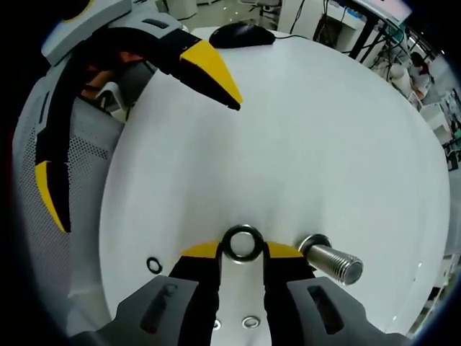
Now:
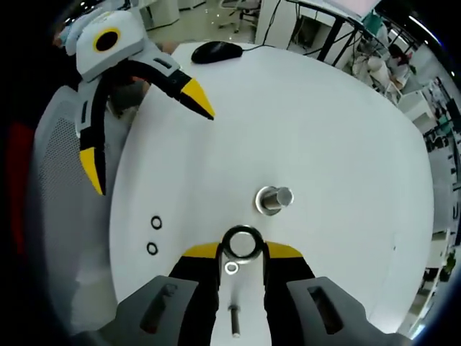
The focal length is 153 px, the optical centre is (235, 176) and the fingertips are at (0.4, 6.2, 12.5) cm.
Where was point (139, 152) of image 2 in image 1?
[134, 150]
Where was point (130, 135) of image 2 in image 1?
[123, 133]
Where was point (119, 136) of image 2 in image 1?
[110, 138]
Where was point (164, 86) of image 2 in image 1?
[157, 55]
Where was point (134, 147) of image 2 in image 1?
[128, 144]
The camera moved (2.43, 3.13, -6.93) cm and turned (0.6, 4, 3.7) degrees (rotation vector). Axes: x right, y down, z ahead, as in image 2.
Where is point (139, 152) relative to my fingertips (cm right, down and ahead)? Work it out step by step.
In image 1: (134, 150)
Lens distortion: significant, but it mostly cancels in the depth
Without the rotation = (134, 150) rotated by (-0.6, -4, -3.7) degrees = (117, 158)
Disparity in x = 117 - 139 = -22 px
Pixels from centre = 117 - 235 = -118 px
Depth = (focal length × move right - pixels from centre × move ahead) / disparity = (153 × 2.43 - (-118) × (-6.93)) / (-22) = (371.79 - 817.74) / (-22) = -445.95 / (-22) = 20.3 cm
Right of the camera ≈ -15.0 cm
Down from the camera ≈ -3.7 cm
Offset = (right, down, depth) - fingertips = (-15.0, -3.7, 20.3) - (0.4, 6.2, 12.5) = (-15.4, -9.9, 7.8) cm
Would the fingertips close on that exact spot? no
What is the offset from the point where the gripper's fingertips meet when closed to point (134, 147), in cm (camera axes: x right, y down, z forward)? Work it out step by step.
In image 1: (128, 144)
Lens distortion: significant, but it mostly cancels in the depth
Without the rotation = (128, 144) rotated by (-0.6, -4, -3.7) degrees = (110, 152)
Disparity in x = 110 - 134 = -24 px
Pixels from centre = 110 - 235 = -125 px
Depth = (focal length × move right - pixels from centre × move ahead) / disparity = (153 × 2.43 - (-125) × (-6.93)) / (-24) = (371.79 - 866.25) / (-24) = -494.46 / (-24) = 20.6 cm
Right of the camera ≈ -16.4 cm
Down from the camera ≈ -4.7 cm
Offset = (right, down, depth) - fingertips = (-16.4, -4.7, 20.6) - (0.4, 6.2, 12.5) = (-16.8, -10.9, 8.1) cm
Would the fingertips close on that exact spot? no
